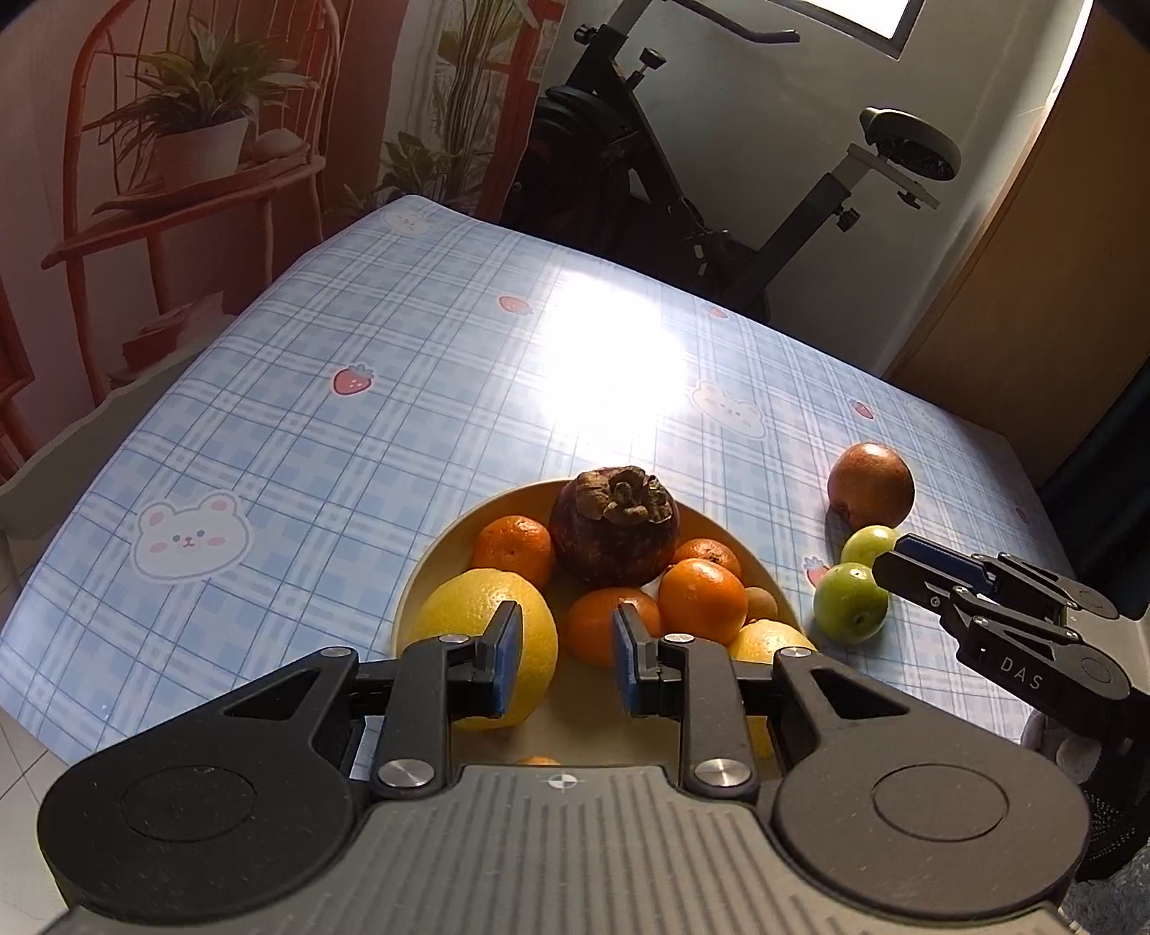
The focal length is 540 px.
Suppose a toss meant for the mangosteen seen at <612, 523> hit the green fruit seen at <852, 605> instead. Did it go wide to the left or right of the target, as seen by the camera?
Right
As a shutter curtain closes across the frame starting from the right, which is hidden last, the mangosteen or the green fruit seen at <852, 605>?
The mangosteen
If a hand at the photo's centre reaches for the reddish-brown fruit seen at <868, 485>, does it go right or left?
Right
Would the reddish-brown fruit seen at <868, 485> mostly fit inside a crop of the image's right half?
Yes
